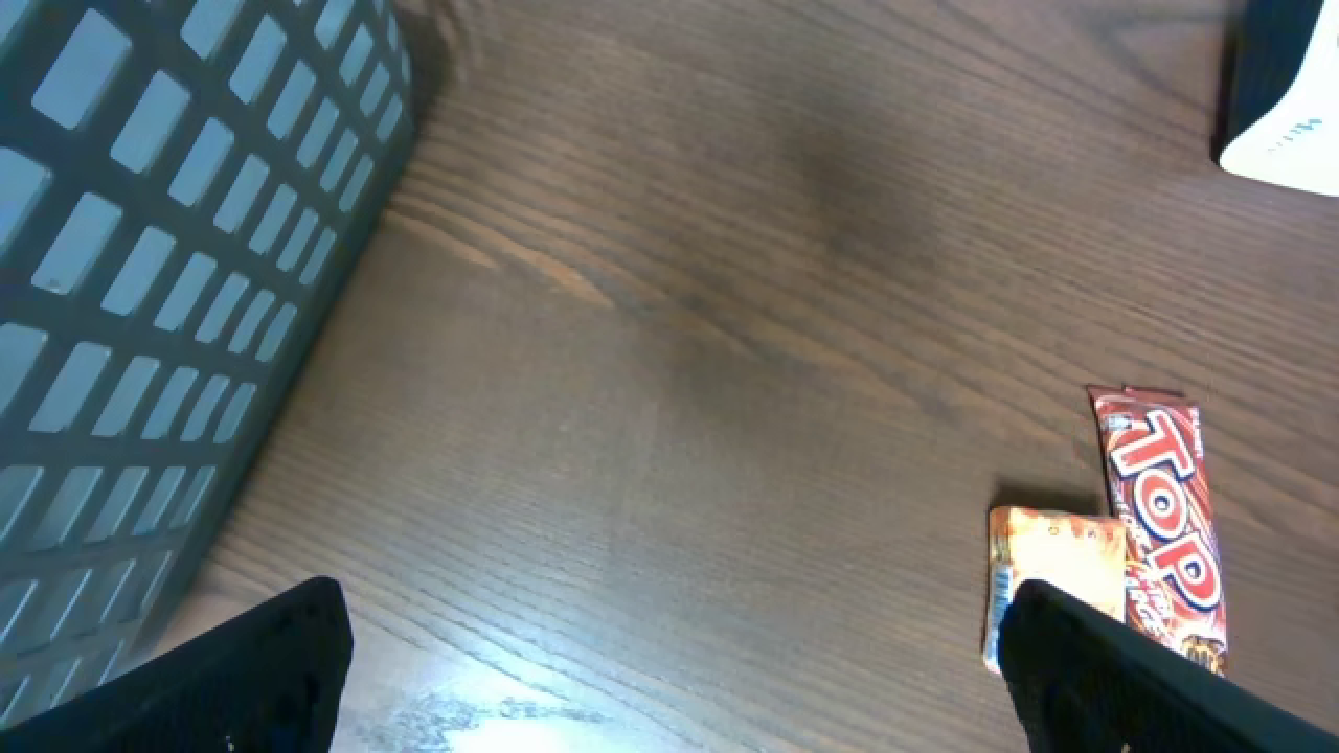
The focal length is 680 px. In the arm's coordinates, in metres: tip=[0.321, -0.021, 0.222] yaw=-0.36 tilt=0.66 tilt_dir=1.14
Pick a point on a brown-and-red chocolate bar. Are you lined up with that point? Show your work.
Brown-and-red chocolate bar: at (1145, 417)
Spot straight below the gripper: (641, 546)
Gap right in the image ≈ 0.251 m
Gap up in the image ≈ 0.066 m
Image right, in the arm's axes = (cos(yaw), sin(yaw)) = (cos(-0.36), sin(-0.36)) = (0.936, -0.352)
Image up, in the arm's axes = (-sin(yaw), cos(yaw)) = (0.352, 0.936)
Move = gap right · image right + gap up · image up = 0.251 · (0.936, -0.352) + 0.066 · (0.352, 0.936) = (0.258, -0.027) m
Target = tip + move = (0.321, -0.021) + (0.258, -0.027) = (0.579, -0.048) m
Distance to move = √(0.258² + (-0.027)²) = 0.259 m
Lined up (within 0.02 m)? 0.259 ≥ 0.02, so no
